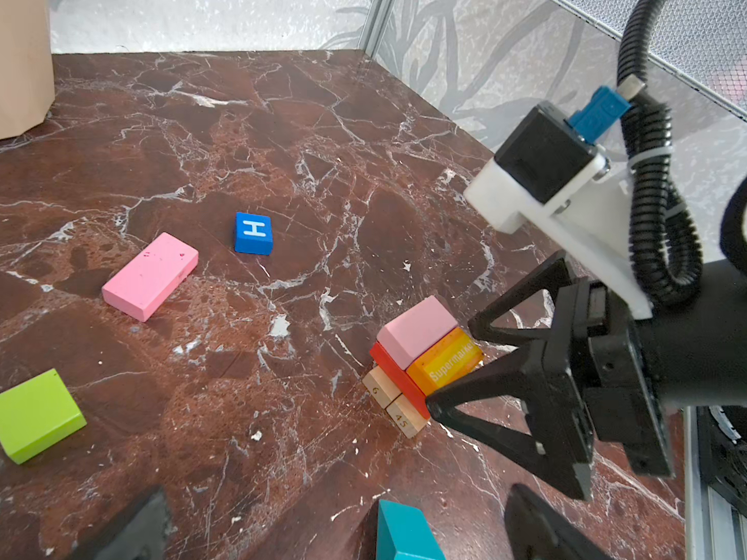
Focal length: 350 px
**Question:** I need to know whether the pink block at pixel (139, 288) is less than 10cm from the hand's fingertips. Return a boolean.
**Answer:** False

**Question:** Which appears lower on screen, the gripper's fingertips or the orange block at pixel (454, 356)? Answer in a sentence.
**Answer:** In the photo, the gripper's fingertips appear lower than the orange block at pixel (454, 356).

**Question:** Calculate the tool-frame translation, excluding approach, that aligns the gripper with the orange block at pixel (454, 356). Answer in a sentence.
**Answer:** The gripper should go 8.5cm right and 5.2cm down.

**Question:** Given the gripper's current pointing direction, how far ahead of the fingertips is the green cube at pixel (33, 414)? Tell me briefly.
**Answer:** 6.8cm along the approach axis.

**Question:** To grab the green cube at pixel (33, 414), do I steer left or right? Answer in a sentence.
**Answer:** Pretty sure it's left.

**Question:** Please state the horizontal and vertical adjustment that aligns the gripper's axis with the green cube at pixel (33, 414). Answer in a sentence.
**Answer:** The gripper should go 14.7cm left and 3.2cm down.

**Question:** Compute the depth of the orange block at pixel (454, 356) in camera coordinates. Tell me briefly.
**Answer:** Looks like 24.4cm.

